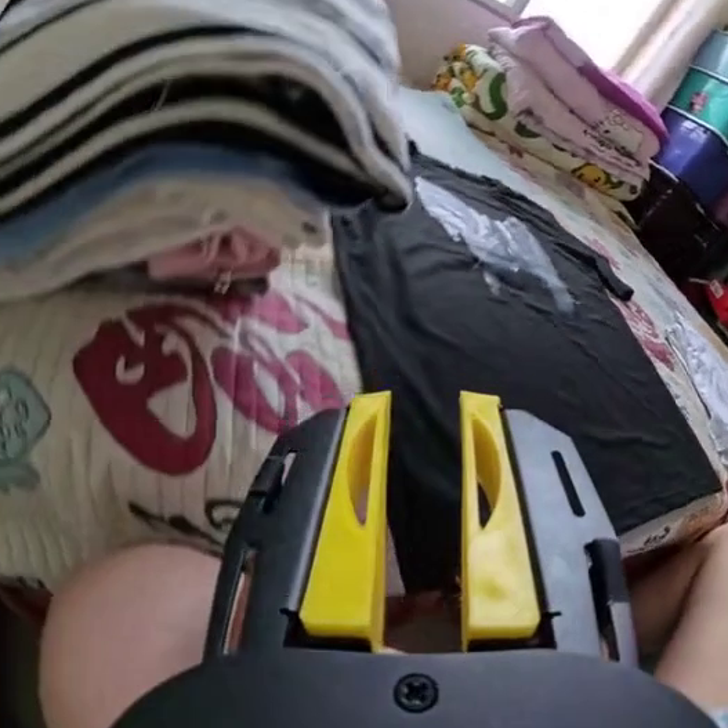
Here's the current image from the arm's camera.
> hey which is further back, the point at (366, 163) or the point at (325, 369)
The point at (325, 369)
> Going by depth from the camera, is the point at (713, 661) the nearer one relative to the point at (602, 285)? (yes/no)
Yes
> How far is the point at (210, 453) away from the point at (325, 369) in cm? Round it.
Approximately 14 cm
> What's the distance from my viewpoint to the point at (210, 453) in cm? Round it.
Approximately 30 cm
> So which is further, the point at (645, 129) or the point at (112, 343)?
The point at (645, 129)
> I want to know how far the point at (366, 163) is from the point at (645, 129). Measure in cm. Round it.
Approximately 233 cm
